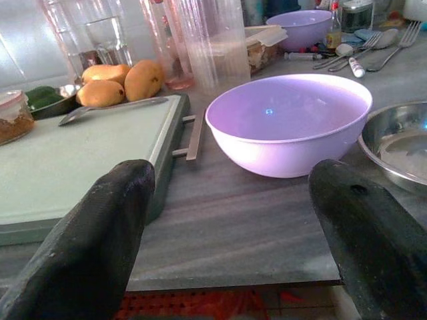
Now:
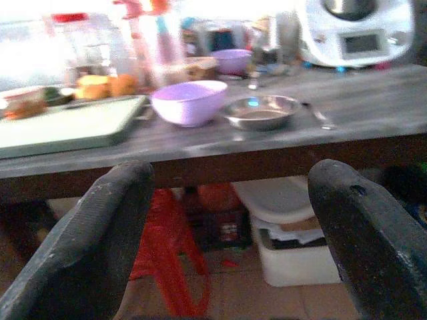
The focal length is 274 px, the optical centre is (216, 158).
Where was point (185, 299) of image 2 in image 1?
out of view
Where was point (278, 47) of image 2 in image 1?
[370, 1]
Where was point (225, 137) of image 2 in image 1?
hidden
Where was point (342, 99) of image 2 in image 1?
out of view
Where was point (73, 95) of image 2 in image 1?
[75, 97]
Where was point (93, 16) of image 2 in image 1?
out of view
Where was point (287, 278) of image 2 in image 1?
out of view
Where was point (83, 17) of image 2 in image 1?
out of view
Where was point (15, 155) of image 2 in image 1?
out of view
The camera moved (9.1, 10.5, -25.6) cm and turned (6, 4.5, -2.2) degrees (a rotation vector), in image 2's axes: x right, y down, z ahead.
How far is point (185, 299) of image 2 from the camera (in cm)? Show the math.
Same point in image 1: out of view, so can't triangulate
Depth ≈ 75.3 cm
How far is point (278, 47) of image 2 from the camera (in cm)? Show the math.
Same point in image 1: (370, 1)
Lens distortion: small
Corrected for the turn = (370, 1) rotated by (-6, -4.5, 2.2) degrees = (341, 47)
Shift in x = 341 - 278 = 63 px
Pixels from centre = 341 - 216 = 125 px
Depth = (focal length × move right - pixels from centre × move ahead) / shift = (274 × 9.1 - 125 × (-25.6)) / 63 = (2493.4 - (-3200)) / 63 = 5693.4 / 63 = 90.4 cm
